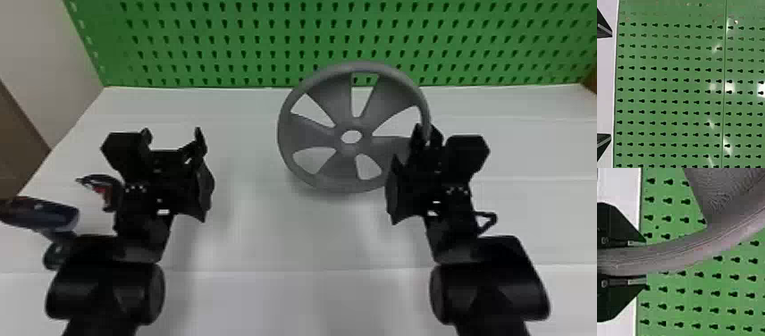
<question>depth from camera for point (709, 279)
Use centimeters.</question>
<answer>69.6 centimeters.</answer>
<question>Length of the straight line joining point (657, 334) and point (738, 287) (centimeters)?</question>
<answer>26.6 centimeters.</answer>
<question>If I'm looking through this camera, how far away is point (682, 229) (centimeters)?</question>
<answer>70.6 centimeters.</answer>
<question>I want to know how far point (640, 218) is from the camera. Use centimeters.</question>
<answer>73.3 centimeters.</answer>
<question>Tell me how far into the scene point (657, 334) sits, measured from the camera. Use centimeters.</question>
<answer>73.4 centimeters.</answer>
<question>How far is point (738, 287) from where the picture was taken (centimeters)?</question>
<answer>67.7 centimeters.</answer>
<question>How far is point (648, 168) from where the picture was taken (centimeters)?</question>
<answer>72.3 centimeters.</answer>
